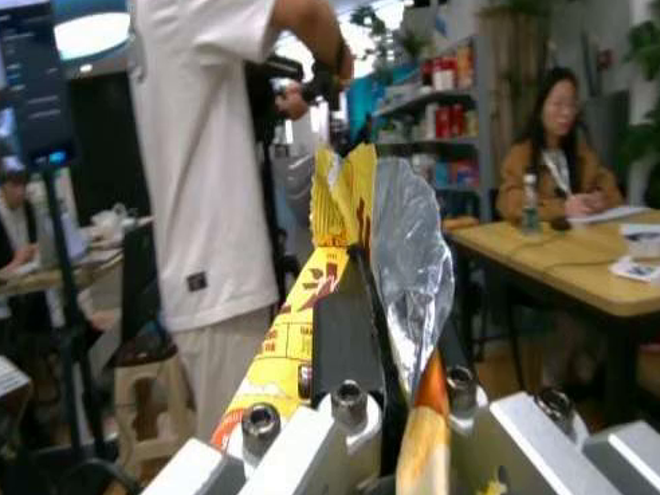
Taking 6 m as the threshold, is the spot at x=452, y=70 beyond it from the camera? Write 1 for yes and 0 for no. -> 0
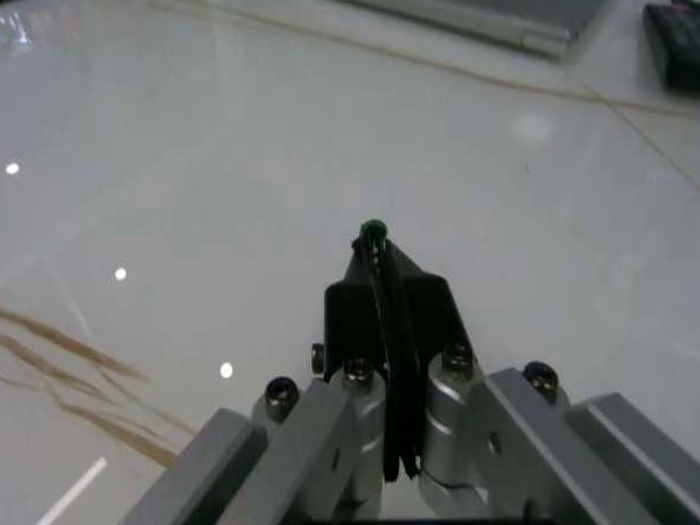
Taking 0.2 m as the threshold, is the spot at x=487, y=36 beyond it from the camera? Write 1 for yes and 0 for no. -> 1
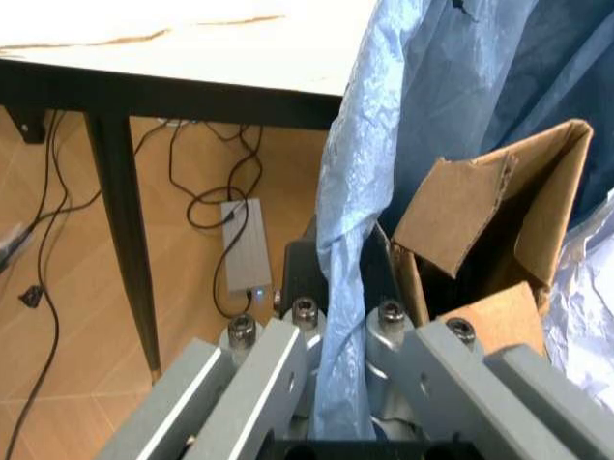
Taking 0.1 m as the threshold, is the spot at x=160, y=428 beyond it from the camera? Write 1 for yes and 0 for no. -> 0
